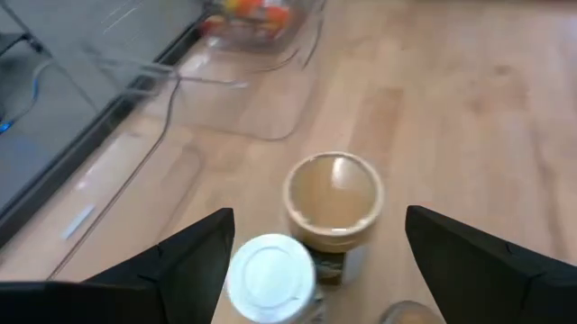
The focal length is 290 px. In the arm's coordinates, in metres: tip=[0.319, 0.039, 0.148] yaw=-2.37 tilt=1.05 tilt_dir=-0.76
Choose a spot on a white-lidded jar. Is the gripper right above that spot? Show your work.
White-lidded jar: pixel (270, 275)
Going straight down, the gripper lands at: (317, 262)
Offset right in the picture ~ -0.024 m
Offset up in the picture ~ -0.006 m
Picture right, in the arm's axes = (cos(yaw), sin(yaw)) = (cos(-2.37), sin(-2.37)) = (-0.717, -0.697)
Picture up, in the arm's axes = (-sin(yaw), cos(yaw)) = (0.697, -0.717)
Move = offset right * picture right + offset up * picture up = -0.024 * (-0.717, -0.697) + (-0.006) * (0.697, -0.717) = (0.013, 0.021) m
Target = tip + move = (0.319, 0.039) + (0.013, 0.021) = (0.332, 0.060) m
Distance to move = sqrt(0.013**2 + 0.021**2) = 0.025 m
Lined up (within 0.02 m)? 0.025 >= 0.02, so no
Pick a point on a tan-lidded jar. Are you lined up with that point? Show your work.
Tan-lidded jar: pixel (333, 200)
Going straight down, the gripper lands at: (317, 262)
Offset right in the picture ~ 0.011 m
Offset up in the picture ~ 0.040 m
Picture right, in the arm's axes = (cos(yaw), sin(yaw)) = (cos(-2.37), sin(-2.37)) = (-0.717, -0.697)
Picture up, in the arm's axes = (-sin(yaw), cos(yaw)) = (0.697, -0.717)
Move = offset right * picture right + offset up * picture up = 0.011 * (-0.717, -0.697) + 0.040 * (0.697, -0.717) = (0.020, -0.036) m
Target = tip + move = (0.319, 0.039) + (0.020, -0.036) = (0.339, 0.003) m
Distance to move = sqrt(0.020**2 + (-0.036)**2) = 0.041 m
Lined up (within 0.02 m)? 0.041 >= 0.02, so no
